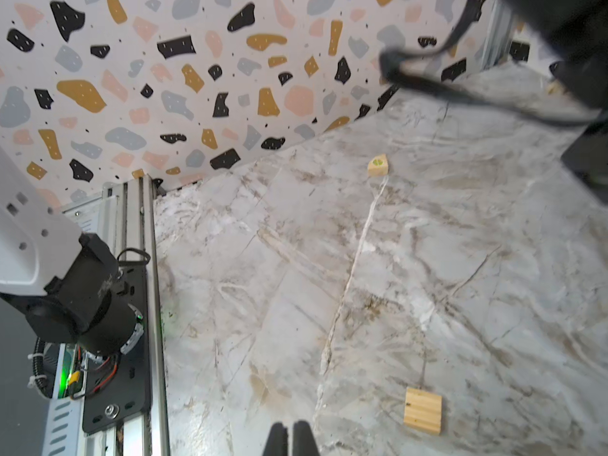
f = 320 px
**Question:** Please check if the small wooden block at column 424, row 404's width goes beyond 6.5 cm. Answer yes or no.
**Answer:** No

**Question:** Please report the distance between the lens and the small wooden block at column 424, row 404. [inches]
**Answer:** 11.3 in

